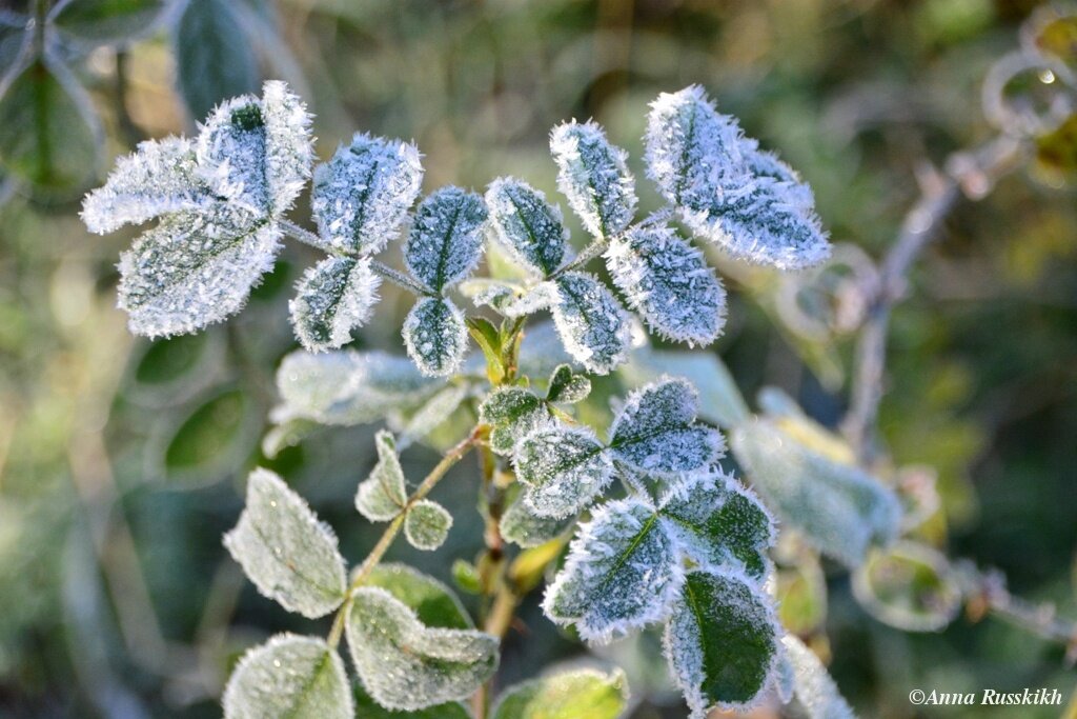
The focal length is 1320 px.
Query: Depth of the green leaf at (816, 493) from the viewer (cm)? No need to be exact.
Result: ~21 cm
